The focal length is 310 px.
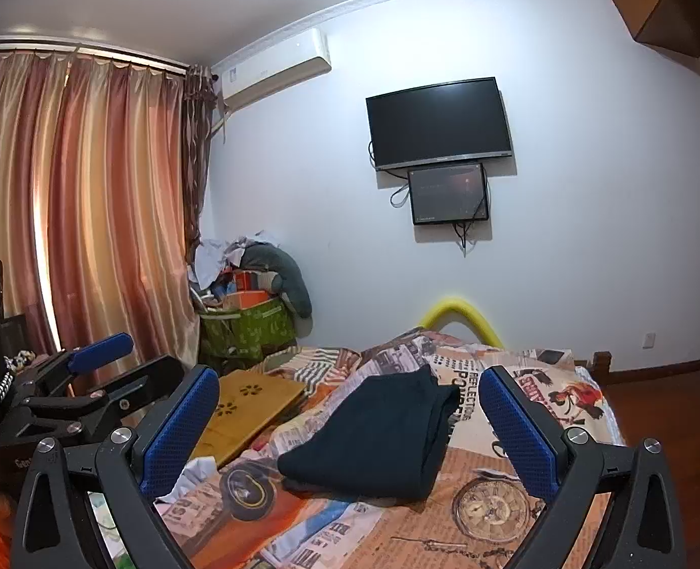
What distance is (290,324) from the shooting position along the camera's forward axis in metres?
2.002

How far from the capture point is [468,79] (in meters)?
1.280

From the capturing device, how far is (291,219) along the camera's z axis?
6.378ft

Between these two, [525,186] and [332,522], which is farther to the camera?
[525,186]

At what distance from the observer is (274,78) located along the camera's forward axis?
5.555 feet

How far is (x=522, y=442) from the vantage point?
0.086 metres

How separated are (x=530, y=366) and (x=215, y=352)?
170.9 cm

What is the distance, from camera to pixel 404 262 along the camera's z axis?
1.698 metres

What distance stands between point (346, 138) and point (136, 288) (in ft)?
4.920

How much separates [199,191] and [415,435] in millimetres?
2213

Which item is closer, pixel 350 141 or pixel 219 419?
pixel 219 419

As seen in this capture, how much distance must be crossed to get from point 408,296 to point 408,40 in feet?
5.056

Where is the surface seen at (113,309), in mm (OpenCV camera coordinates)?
(-1264, 133, 1311)

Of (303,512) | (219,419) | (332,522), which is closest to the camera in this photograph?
(332,522)

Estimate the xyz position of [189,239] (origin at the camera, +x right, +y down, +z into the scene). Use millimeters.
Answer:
(-1145, -324, 1993)

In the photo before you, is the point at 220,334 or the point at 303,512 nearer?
the point at 303,512

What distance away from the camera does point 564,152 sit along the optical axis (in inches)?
47.86

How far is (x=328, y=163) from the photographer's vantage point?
1766 millimetres

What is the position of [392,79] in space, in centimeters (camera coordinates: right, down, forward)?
(24.8, -118.2, 150.2)

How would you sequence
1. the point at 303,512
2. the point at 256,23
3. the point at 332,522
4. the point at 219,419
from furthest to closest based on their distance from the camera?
1. the point at 256,23
2. the point at 219,419
3. the point at 303,512
4. the point at 332,522

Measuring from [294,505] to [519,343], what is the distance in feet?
4.871

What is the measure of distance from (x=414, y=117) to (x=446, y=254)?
2.452 feet

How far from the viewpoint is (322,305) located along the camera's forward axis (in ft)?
6.422
